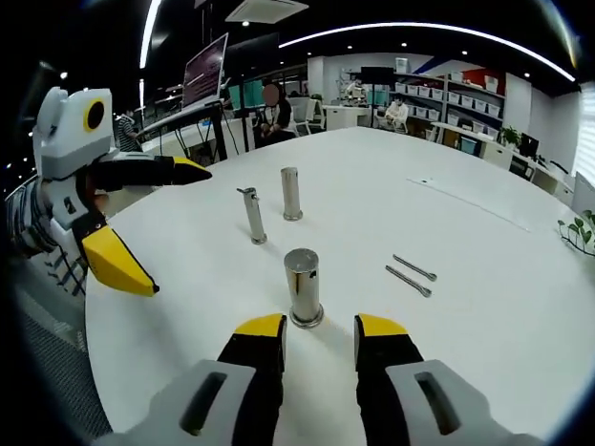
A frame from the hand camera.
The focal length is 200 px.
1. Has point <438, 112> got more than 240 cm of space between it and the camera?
Yes.
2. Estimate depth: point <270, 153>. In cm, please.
53.6 cm.
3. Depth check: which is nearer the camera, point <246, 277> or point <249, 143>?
Point <246, 277>.
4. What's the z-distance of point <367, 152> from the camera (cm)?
51.2 cm.
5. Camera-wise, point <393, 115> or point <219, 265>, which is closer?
Point <219, 265>.
